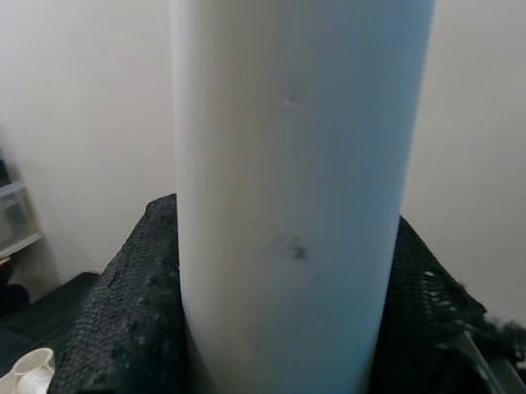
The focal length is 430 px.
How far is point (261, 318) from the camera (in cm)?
5.7
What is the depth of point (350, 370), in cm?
6.1
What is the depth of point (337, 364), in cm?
6.0
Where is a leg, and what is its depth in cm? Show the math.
Pixel: (298, 178)
Edge pixels: (176, 167), (406, 167)
Size in the image = 406 - 176 = 230 px
Physical size: about 3.2 cm
Depth = focal length * physical size / size in the image = 430 * 3.2 / 230 = 6.0 cm
